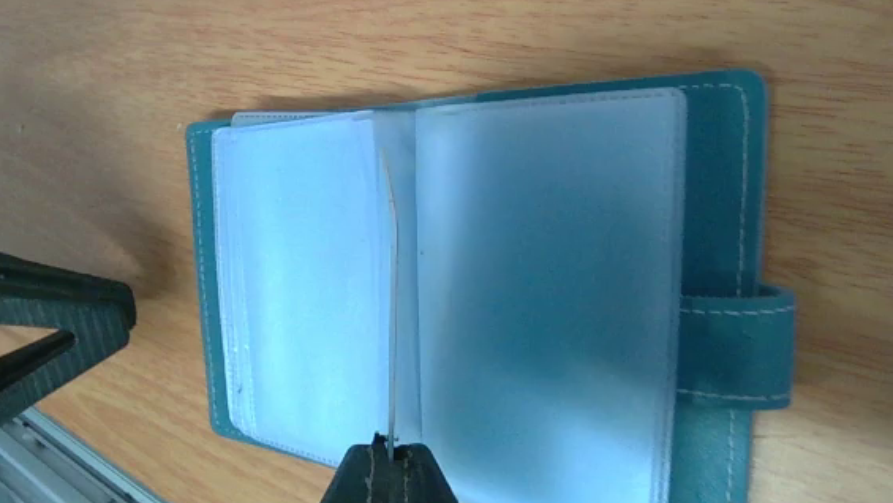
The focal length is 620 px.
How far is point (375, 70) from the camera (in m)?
0.17
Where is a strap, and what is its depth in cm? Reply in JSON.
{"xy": [738, 340], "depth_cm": 11.2}
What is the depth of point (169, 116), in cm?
21.2
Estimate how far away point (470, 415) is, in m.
0.14
